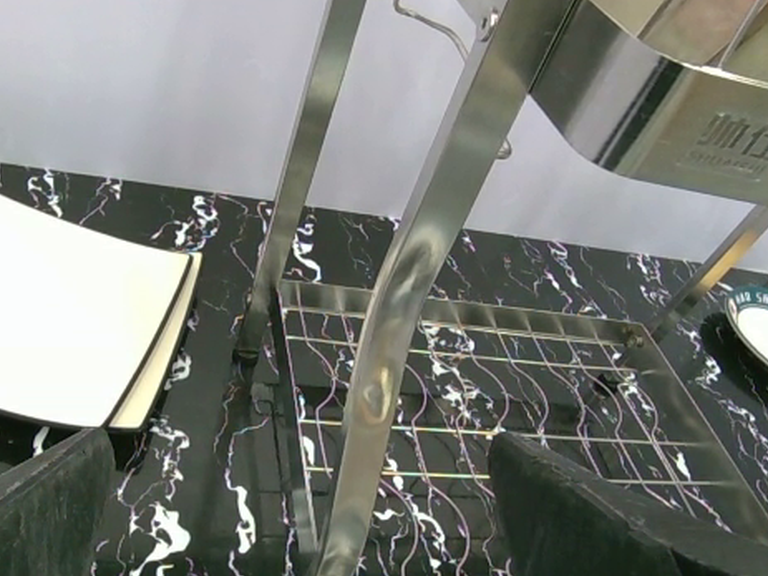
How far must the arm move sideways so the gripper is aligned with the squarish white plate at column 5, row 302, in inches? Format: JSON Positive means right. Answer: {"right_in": -9.4}
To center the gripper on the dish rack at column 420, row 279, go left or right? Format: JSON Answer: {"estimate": "right"}
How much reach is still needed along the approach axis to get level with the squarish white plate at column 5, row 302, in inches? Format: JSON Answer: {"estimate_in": 10.8}
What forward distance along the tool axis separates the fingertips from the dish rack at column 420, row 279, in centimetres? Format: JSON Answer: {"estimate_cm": 10.2}
